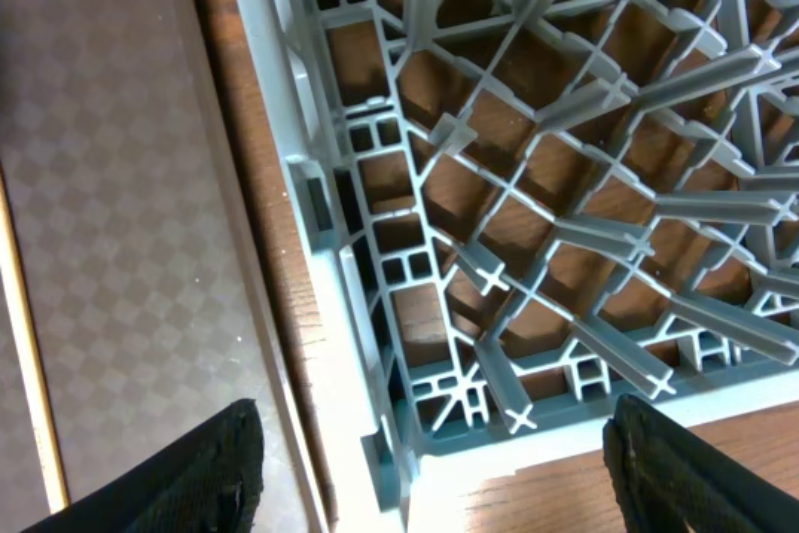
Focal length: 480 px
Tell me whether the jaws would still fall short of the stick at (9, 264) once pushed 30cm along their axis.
no
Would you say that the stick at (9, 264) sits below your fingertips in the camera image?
No.
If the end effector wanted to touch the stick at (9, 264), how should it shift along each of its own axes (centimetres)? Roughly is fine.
Move the gripper 22cm to the left, 3cm down and 15cm forward.
